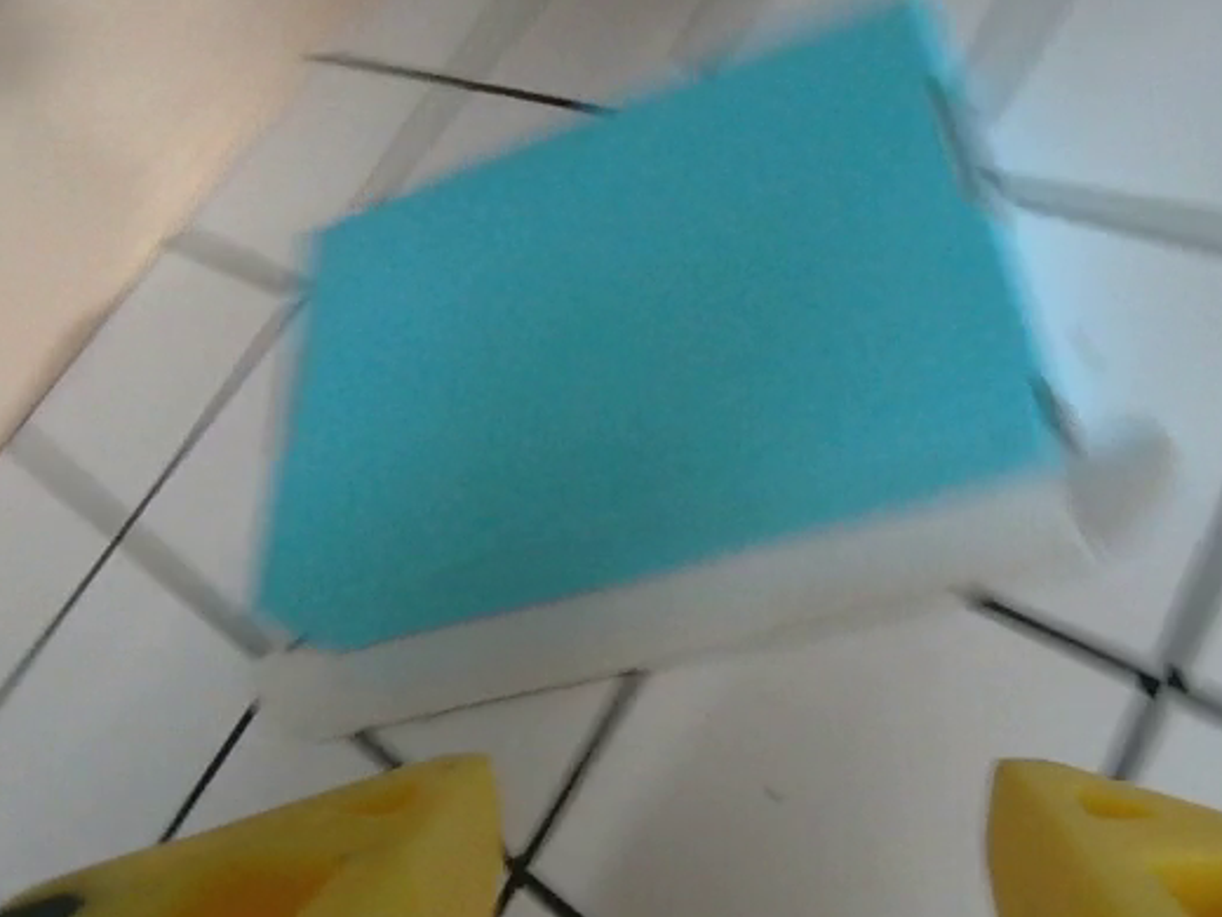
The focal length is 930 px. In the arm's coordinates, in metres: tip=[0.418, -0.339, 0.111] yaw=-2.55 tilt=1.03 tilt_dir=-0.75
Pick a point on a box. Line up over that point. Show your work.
Box: pixel (661, 344)
Where the gripper would land: (924, 895)
Gap right in the picture ~ -0.044 m
Gap up in the picture ~ 0.116 m
Picture right, in the arm's axes = (cos(yaw), sin(yaw)) = (cos(-2.55), sin(-2.55)) = (-0.830, -0.558)
Picture up, in the arm's axes = (-sin(yaw), cos(yaw)) = (0.558, -0.830)
Move = gap right * picture right + gap up * picture up = -0.044 * (-0.830, -0.558) + 0.116 * (0.558, -0.830) = (0.101, -0.072) m
Target = tip + move = (0.418, -0.339) + (0.101, -0.072) = (0.519, -0.411) m
Length of the move = sqrt(0.101**2 + (-0.072)**2) = 0.124 m
Lined up already (within 0.02 m)? 0.124 >= 0.02, so no
